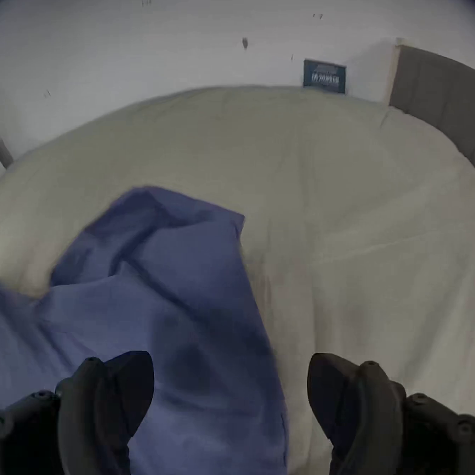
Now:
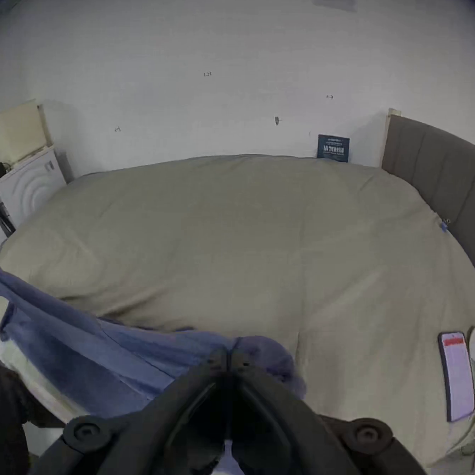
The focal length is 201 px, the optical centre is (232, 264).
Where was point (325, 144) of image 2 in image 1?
[314, 71]
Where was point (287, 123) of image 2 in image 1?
[259, 48]
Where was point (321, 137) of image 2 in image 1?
[307, 63]
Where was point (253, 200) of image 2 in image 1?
[205, 143]
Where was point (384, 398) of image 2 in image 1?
out of view
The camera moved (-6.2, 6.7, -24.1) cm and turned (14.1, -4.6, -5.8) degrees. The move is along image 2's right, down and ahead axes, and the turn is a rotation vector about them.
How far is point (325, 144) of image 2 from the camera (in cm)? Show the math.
In image 1: (314, 71)
Lens distortion: too large to triangulate
Depth ≈ 86.9 cm
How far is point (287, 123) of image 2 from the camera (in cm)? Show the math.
In image 1: (259, 48)
Lens distortion: too large to triangulate
Depth ≈ 84.4 cm
